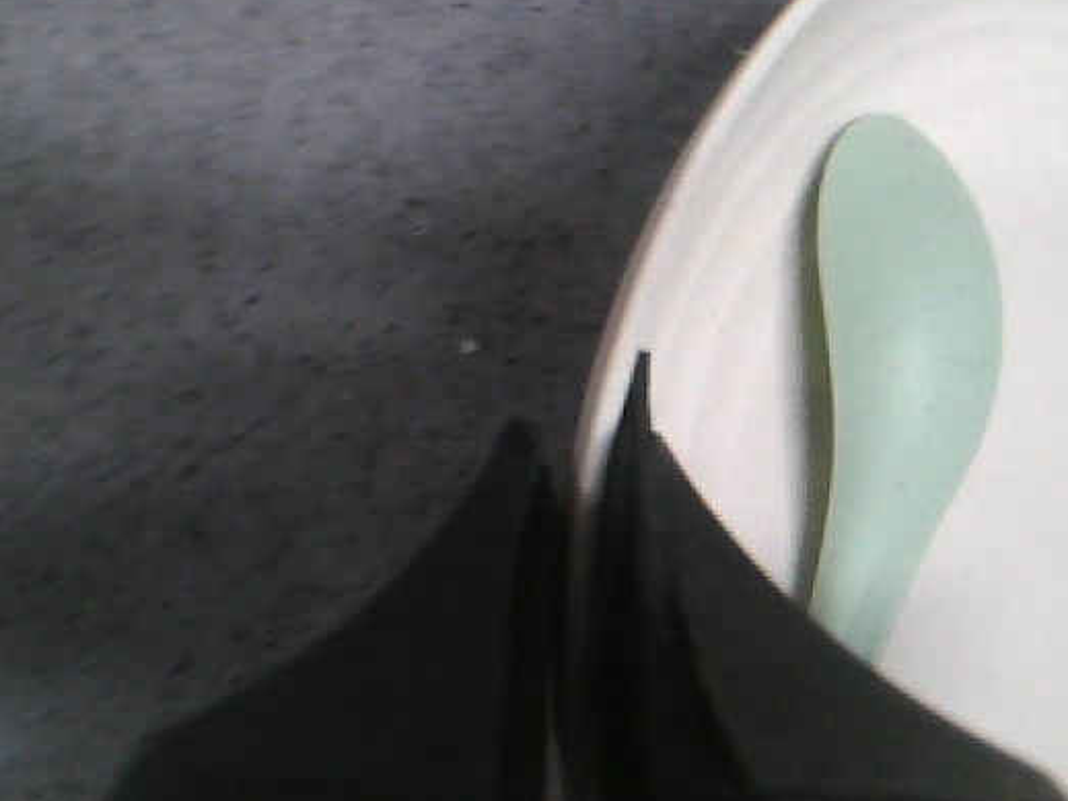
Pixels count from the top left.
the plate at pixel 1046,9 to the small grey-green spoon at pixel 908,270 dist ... 0.056m
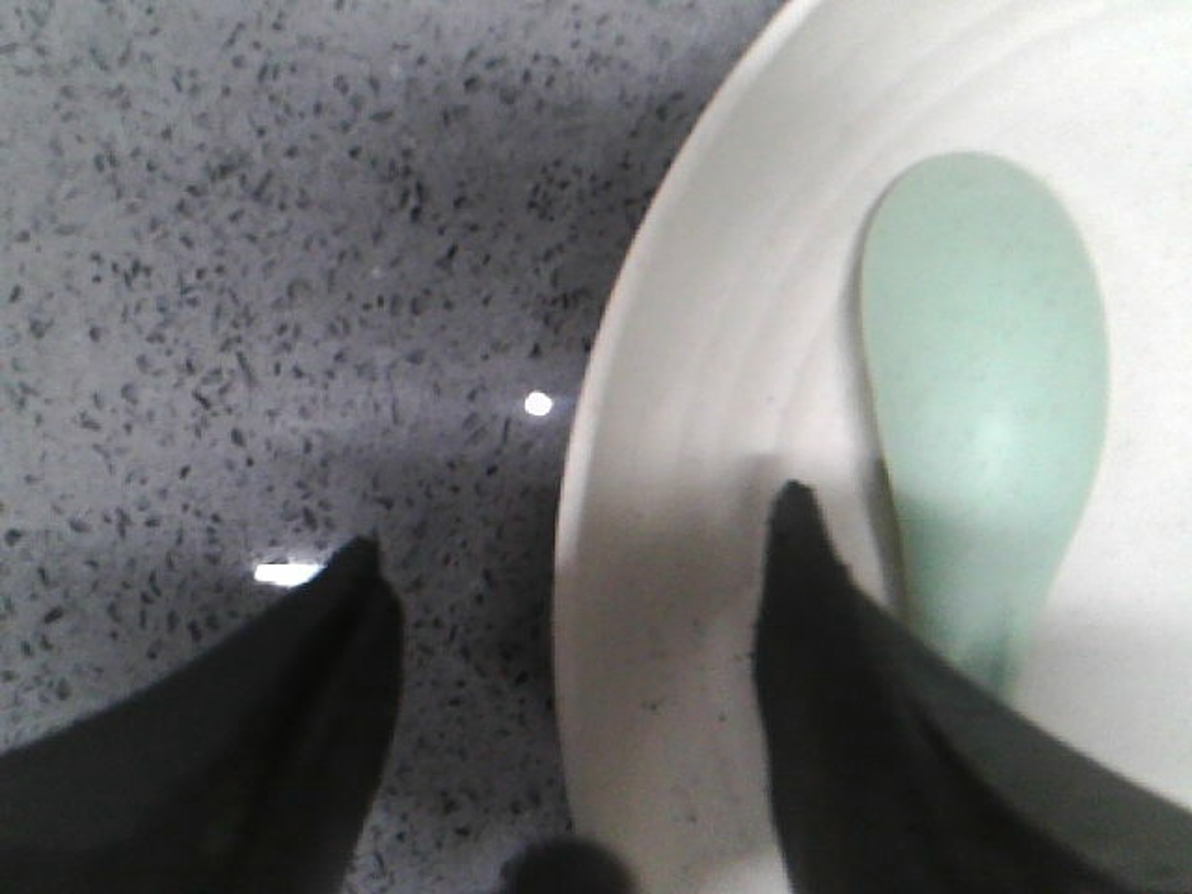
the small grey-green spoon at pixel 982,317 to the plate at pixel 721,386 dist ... 0.037m
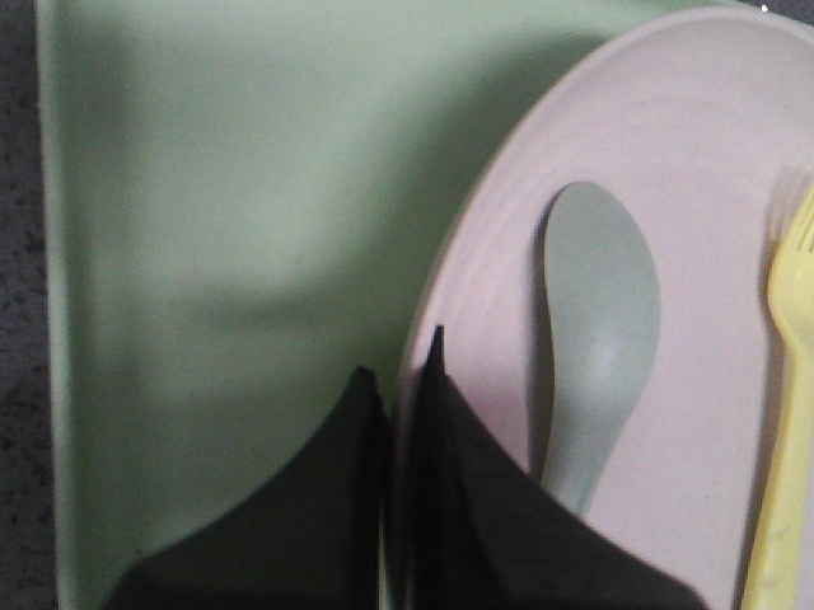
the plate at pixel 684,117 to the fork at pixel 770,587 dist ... 0.156m
